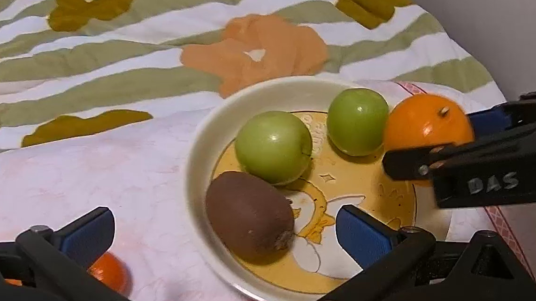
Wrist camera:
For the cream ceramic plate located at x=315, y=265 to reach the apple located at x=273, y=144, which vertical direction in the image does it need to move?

up

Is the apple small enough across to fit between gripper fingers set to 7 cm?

yes

